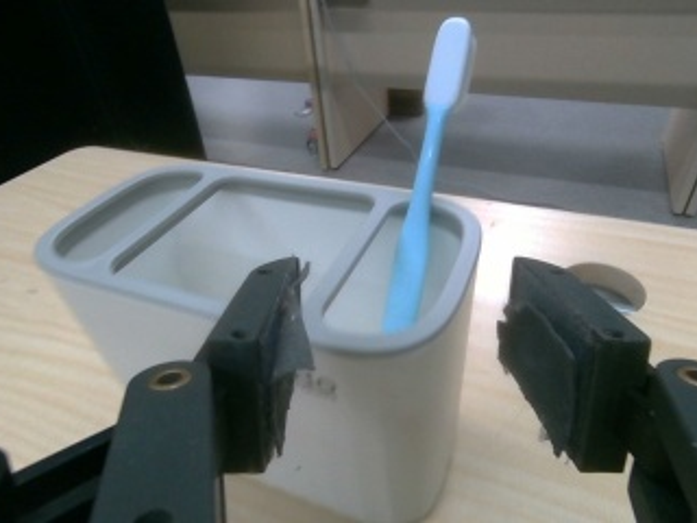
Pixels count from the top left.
The holder near (386, 419) is how far from the camera? A rough figure will do. It's 13 cm away.
Is distance camera to the blue toothbrush near (425, 186) smaller than 23 cm? Yes.
The spot at (149, 299) is how far from the camera? A rough figure will do. Depth: 14 cm.
Find the depth of the spot at (9, 147). A rough figure will do. I'd estimate 123 cm.
Next: depth of the spot at (22, 83) minus depth of the spot at (345, 452). A rough figure will do. The gap is 106 cm.
camera to the spot at (606, 325) distance pls
A rough figure will do. Close to 7 cm.
